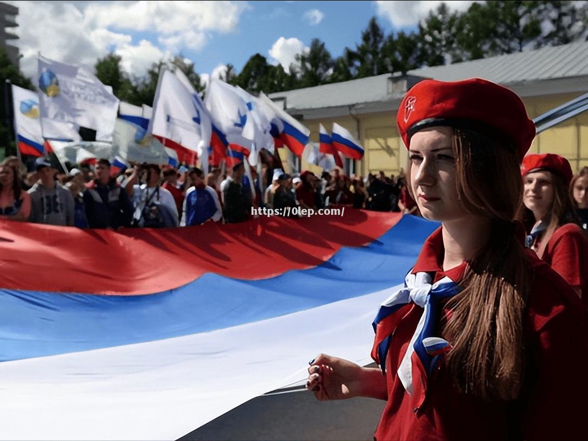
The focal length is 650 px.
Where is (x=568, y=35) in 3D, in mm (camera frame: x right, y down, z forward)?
(19829, -13349, 46987)

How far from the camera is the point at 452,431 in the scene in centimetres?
123

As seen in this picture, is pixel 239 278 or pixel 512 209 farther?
pixel 239 278

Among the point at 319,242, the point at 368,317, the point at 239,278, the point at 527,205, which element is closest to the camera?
the point at 527,205

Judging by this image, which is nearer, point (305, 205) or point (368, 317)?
point (368, 317)

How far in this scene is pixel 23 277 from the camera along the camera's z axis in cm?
543

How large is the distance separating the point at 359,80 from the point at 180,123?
26.5m

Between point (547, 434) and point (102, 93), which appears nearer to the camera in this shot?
point (547, 434)

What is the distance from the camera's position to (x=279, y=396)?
5196mm

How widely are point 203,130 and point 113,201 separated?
9.44 ft

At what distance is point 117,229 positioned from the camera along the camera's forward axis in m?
7.14

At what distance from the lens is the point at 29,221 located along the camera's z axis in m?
6.93

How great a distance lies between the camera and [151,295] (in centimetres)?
561

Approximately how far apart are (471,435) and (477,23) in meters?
53.8

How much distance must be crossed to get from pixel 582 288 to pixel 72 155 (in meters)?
18.3

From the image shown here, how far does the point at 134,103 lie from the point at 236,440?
60030 millimetres

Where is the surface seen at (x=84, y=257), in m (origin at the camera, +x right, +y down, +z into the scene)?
(-1.95, 0.34, 6.06)

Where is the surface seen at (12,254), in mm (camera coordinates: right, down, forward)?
(-2450, 300, 5689)

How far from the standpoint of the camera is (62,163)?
1325 centimetres

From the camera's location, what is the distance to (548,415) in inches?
44.7

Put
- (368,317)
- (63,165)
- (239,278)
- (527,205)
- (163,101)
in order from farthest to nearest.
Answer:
(63,165), (163,101), (239,278), (368,317), (527,205)

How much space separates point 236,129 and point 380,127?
1314 cm

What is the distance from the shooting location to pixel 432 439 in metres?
1.25
